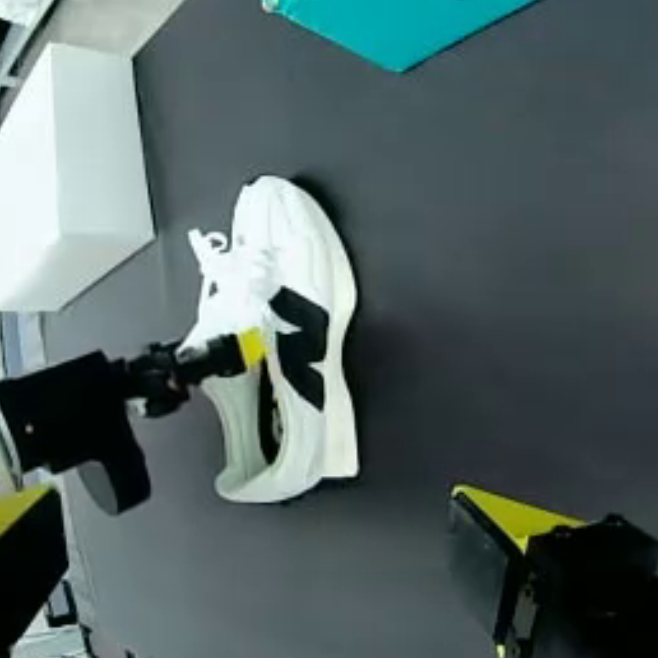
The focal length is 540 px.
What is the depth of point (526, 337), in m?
0.348
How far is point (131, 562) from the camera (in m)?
0.792
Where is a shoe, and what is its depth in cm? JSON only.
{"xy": [279, 220], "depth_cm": 46.4}
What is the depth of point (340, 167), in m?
0.472
